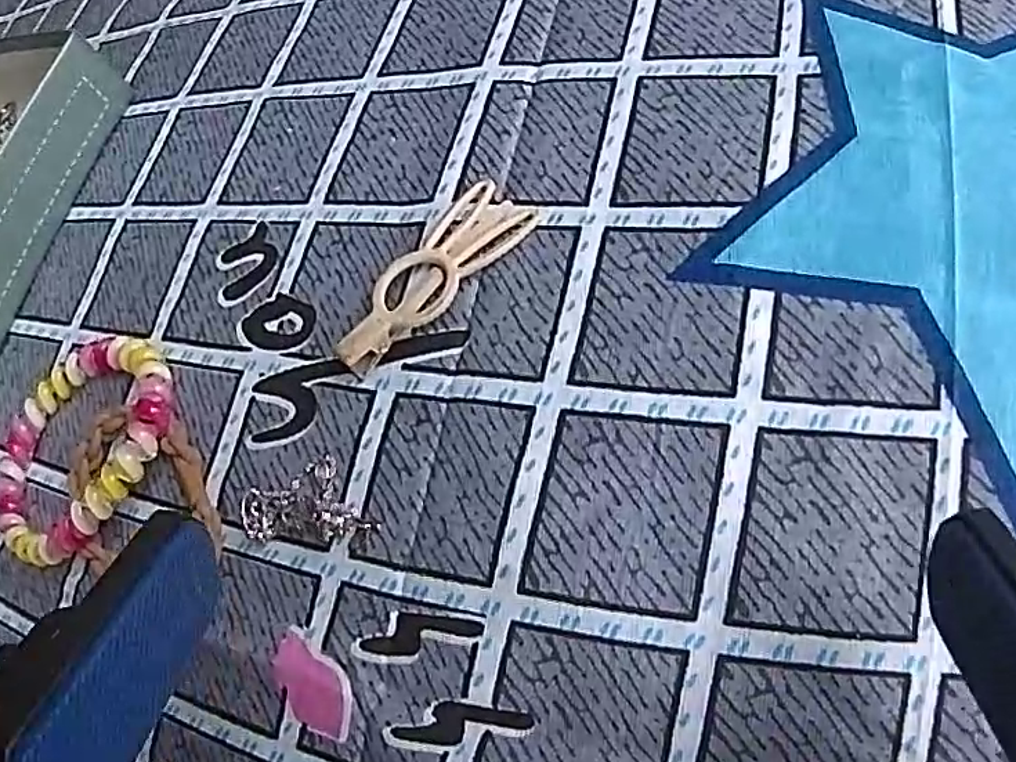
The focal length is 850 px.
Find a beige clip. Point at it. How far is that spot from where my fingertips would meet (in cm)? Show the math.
Where the fingertips would meet: at (574, 512), depth: about 12.9 cm
Beige clip: at (480, 228), depth: about 19.7 cm
Ahead = object depth - fingertip depth = 19.7 - 12.9 = 6.8 cm
Right of the fingertips: about -2.1 cm
Down from the fingertips: about -4.8 cm
Distance = sqrt(ahead^2 + right^2 + down^2) = sqrt(6.8^2 + (-2.1)^2 + (-4.8)^2) = 8.6 cm
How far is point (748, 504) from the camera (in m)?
0.150
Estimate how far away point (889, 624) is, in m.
0.131
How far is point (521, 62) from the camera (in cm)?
21.9
